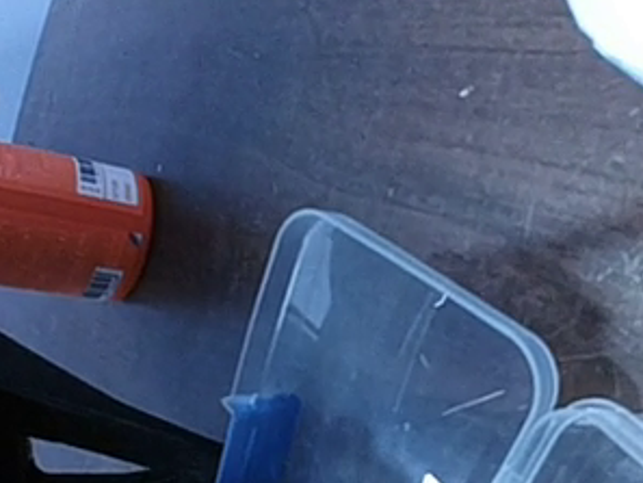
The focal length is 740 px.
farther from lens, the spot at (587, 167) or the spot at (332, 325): spot at (332, 325)
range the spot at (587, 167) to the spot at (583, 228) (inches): 0.4
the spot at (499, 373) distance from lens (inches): 5.1
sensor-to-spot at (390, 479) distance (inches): 5.8
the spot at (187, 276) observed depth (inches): 9.6
